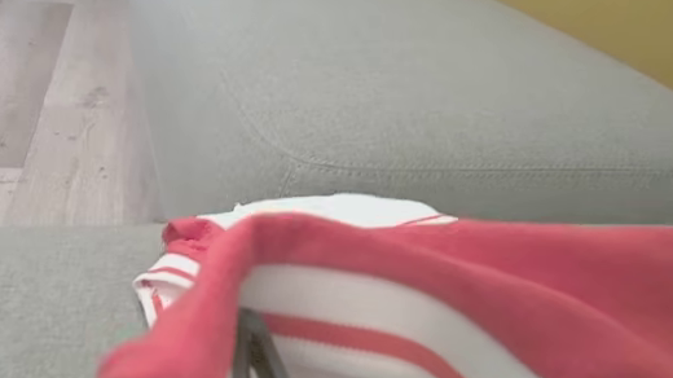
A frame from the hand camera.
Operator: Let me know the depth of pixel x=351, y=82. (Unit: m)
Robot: 0.611 metres
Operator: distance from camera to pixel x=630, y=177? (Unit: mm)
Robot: 613 millimetres
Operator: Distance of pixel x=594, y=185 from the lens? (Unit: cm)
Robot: 59.8 centimetres
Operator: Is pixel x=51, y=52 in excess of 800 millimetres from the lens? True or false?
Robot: true
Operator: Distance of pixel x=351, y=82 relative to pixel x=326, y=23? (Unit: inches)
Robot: 6.7 inches
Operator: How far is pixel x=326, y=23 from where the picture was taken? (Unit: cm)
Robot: 75.3 centimetres
